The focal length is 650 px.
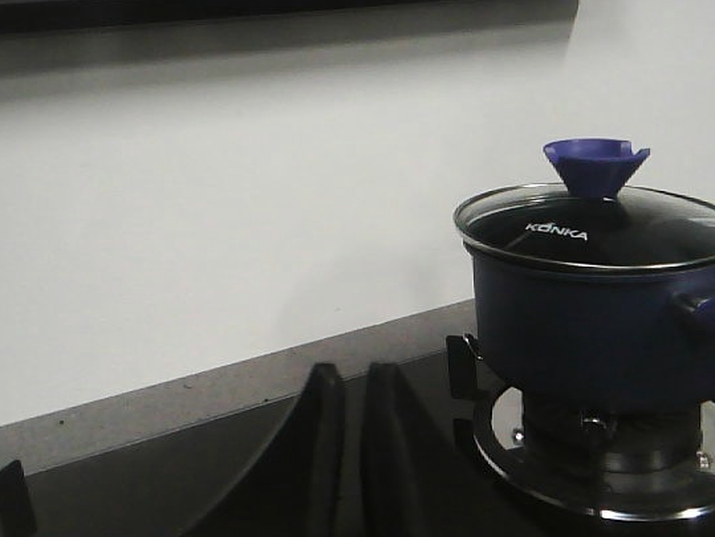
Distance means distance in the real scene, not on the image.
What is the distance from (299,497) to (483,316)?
336 mm

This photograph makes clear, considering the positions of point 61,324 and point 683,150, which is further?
point 683,150

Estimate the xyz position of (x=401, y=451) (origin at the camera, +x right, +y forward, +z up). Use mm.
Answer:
(6, 85, -23)

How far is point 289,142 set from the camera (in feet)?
1.884

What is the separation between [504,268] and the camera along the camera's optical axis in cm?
35.8

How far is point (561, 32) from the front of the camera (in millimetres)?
656

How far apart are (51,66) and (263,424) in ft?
1.019

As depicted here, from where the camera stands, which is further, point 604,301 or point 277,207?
point 277,207

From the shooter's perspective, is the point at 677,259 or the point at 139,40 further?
the point at 139,40

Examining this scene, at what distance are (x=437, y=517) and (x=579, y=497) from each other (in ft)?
1.135

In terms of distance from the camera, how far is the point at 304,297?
0.621m

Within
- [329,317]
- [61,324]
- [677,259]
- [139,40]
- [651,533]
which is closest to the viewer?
[677,259]

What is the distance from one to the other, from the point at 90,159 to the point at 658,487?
1.476 feet

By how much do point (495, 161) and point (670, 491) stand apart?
371mm

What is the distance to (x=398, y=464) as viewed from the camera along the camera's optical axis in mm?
83

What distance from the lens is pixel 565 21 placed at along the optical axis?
65.4 centimetres

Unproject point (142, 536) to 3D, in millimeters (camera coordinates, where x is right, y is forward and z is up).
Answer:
(-129, 407, -160)

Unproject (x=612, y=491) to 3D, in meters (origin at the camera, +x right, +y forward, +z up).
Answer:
(0.143, 0.381, -0.125)

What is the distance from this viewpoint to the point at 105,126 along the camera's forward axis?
0.507m

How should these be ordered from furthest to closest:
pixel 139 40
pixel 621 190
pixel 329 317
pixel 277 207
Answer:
pixel 329 317, pixel 277 207, pixel 139 40, pixel 621 190

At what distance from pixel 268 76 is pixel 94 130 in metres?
0.147

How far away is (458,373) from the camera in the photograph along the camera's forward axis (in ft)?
1.578

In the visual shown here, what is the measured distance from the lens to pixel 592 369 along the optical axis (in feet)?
1.141
